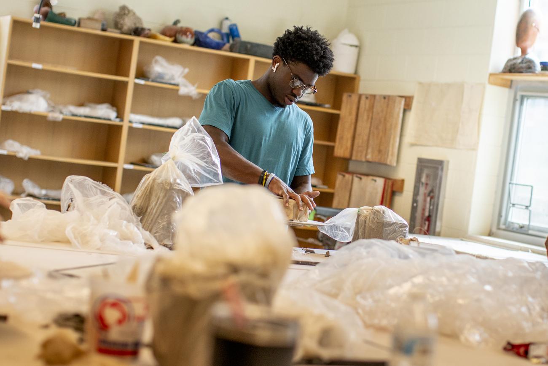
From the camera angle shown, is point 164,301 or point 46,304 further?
point 46,304

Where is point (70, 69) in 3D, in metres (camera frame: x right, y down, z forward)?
(-1.46, -0.81, 4.54)

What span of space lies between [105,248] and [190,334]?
102cm

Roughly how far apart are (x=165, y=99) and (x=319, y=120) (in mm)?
1380

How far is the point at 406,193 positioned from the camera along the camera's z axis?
4.75 meters

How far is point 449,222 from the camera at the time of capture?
172 inches

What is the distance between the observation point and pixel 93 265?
1.47m

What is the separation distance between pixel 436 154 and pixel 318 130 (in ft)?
4.42

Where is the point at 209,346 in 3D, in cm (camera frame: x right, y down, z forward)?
(-8, 20, 77)

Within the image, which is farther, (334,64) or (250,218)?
(334,64)

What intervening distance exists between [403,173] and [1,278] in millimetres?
4020

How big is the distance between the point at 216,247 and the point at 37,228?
115 cm

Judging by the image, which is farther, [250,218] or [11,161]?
[11,161]

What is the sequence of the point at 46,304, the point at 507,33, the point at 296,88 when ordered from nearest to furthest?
1. the point at 46,304
2. the point at 296,88
3. the point at 507,33

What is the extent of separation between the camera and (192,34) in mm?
4734

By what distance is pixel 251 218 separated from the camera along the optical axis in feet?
2.54

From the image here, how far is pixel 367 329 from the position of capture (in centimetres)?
120

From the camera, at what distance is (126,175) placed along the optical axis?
500 cm

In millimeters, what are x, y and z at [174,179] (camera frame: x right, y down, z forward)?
(-311, -11, 1984)

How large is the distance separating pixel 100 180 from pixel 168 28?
131cm

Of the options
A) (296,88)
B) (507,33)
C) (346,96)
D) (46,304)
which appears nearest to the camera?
(46,304)

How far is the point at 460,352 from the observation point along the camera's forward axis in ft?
3.77

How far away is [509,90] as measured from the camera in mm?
4371
